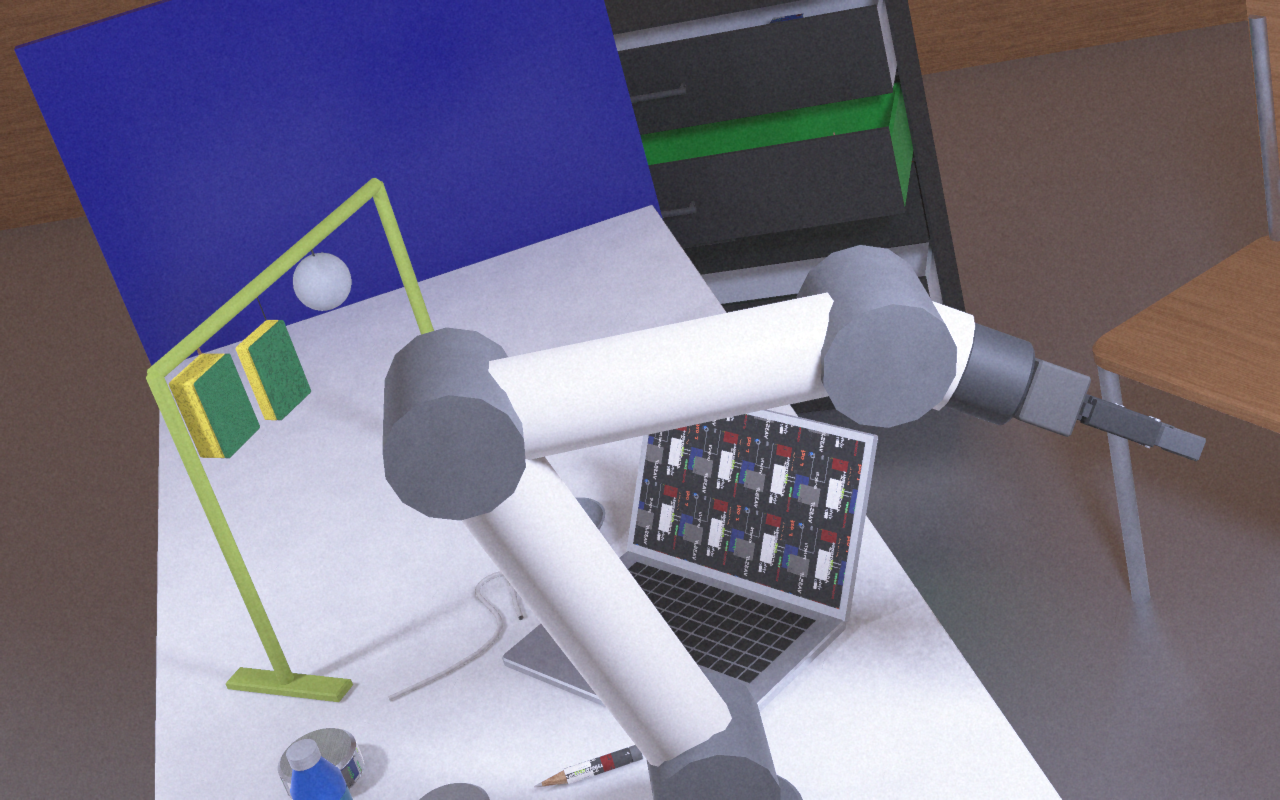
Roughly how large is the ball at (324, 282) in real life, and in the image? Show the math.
Actual span: about 6.5 cm
Endpoints: (293, 282), (351, 282)
Apparent span = 351 - 293 = 58 px
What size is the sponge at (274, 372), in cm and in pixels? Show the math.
Actual span: about 9.9 cm
Endpoints: (257, 329), (290, 410)
Apparent span = sqrt((290 - 257)^2 + (410 - 329)^2) = 87 px
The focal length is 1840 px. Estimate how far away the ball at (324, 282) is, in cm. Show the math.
Depth = focal length * actual span / apparent span = 1840 * 6.5 / 58 = 206.2 cm
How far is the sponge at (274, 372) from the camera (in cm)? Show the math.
Depth = focal length * actual span / apparent span = 1840 * 9.9 / 87 = 209.4 cm
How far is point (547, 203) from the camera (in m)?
2.980
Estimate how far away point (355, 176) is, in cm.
288.9
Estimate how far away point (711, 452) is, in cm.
204.6
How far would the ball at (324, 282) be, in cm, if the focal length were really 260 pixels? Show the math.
Depth = focal length * actual span / apparent span = 260 * 6.5 / 58 = 29.1 cm
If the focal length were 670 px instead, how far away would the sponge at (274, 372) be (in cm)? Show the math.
Depth = focal length * actual span / apparent span = 670 * 9.9 / 87 = 76.2 cm
